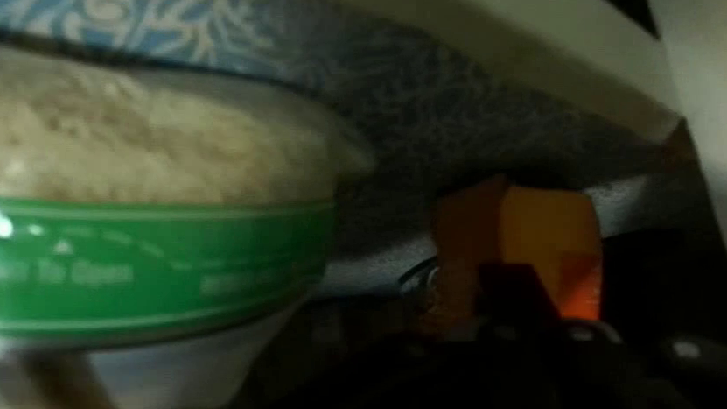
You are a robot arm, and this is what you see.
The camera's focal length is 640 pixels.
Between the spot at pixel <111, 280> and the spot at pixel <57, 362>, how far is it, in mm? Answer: 14 millimeters
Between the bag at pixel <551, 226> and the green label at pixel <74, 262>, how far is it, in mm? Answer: 127 millimeters
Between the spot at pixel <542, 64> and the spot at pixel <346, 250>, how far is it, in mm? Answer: 137 millimeters
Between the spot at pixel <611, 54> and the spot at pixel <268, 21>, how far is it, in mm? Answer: 84 millimeters
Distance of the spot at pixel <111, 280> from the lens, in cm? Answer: 8.8 centimeters
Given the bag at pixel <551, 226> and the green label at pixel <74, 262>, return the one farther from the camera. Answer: The bag
